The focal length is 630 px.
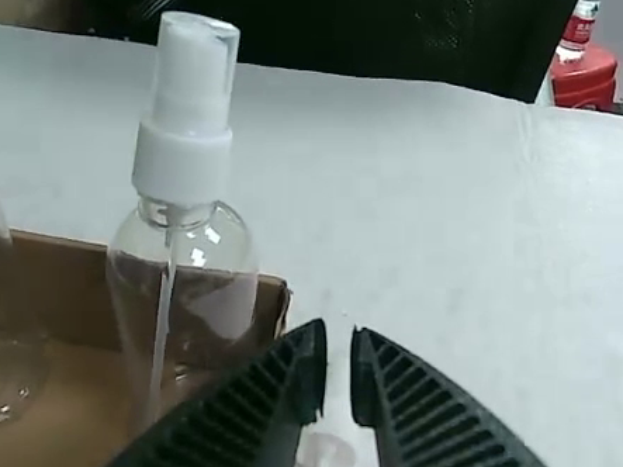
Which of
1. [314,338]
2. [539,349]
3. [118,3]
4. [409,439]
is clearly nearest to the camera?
[409,439]

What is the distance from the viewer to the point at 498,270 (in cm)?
30.7

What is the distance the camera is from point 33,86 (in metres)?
0.399

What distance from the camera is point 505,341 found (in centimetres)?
27.4

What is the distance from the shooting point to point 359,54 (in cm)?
55.6

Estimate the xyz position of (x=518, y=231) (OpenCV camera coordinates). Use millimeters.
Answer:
(110, -1, 331)

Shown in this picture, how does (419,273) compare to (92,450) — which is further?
(419,273)

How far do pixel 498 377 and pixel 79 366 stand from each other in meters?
0.166

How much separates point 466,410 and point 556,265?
0.234m

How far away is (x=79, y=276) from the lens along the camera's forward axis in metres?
0.240

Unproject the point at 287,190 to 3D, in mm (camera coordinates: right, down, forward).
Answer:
(-13, -23, 342)

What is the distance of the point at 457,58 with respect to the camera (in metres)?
0.558

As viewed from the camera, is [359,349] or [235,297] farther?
[235,297]

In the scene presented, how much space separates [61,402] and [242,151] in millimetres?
177

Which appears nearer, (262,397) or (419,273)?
(262,397)

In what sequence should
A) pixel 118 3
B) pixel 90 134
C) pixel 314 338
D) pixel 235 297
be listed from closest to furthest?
pixel 314 338, pixel 235 297, pixel 90 134, pixel 118 3

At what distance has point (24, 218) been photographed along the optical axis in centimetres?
31.0

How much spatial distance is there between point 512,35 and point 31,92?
37.9 cm

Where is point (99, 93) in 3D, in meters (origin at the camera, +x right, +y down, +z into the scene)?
(-0.128, -0.085, 0.399)

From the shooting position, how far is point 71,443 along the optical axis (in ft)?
0.738

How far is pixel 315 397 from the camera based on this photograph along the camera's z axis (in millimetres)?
131

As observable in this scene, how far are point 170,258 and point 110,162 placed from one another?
19.9 cm

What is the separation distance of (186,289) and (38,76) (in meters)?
0.295
